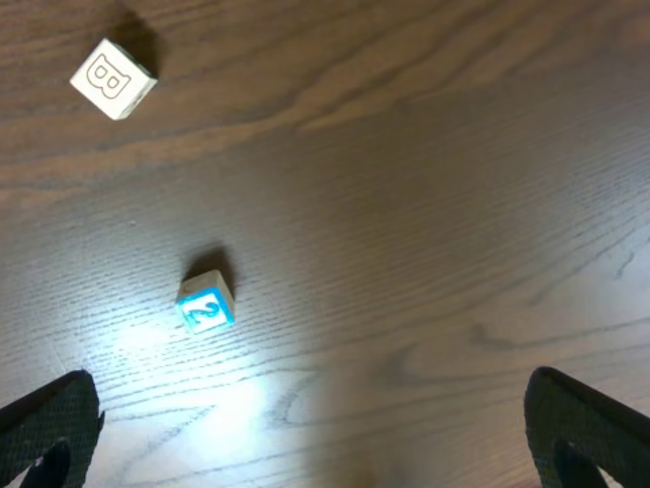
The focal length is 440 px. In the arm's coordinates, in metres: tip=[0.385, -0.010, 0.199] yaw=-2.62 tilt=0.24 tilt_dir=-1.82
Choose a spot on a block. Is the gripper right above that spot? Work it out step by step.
Block: at (114, 82)
Going straight down, the gripper lands at: (255, 214)
Error right in the image ≈ -0.075 m
Error up in the image ≈ 0.081 m
Image right, in the arm's axes = (cos(yaw), sin(yaw)) = (cos(-2.62), sin(-2.62)) = (-0.867, -0.498)
Image up, in the arm's axes = (-sin(yaw), cos(yaw)) = (0.498, -0.867)
Move = error right · image right + error up · image up = -0.075 · (-0.867, -0.498) + 0.081 · (0.498, -0.867) = (0.105, -0.033) m
Target = tip + move = (0.385, -0.010) + (0.105, -0.033) = (0.490, -0.043) m
Length of the move = √(0.105² + (-0.033)²) = 0.110 m
Lined up (within 0.02 m)? 0.110 ≥ 0.02, so no
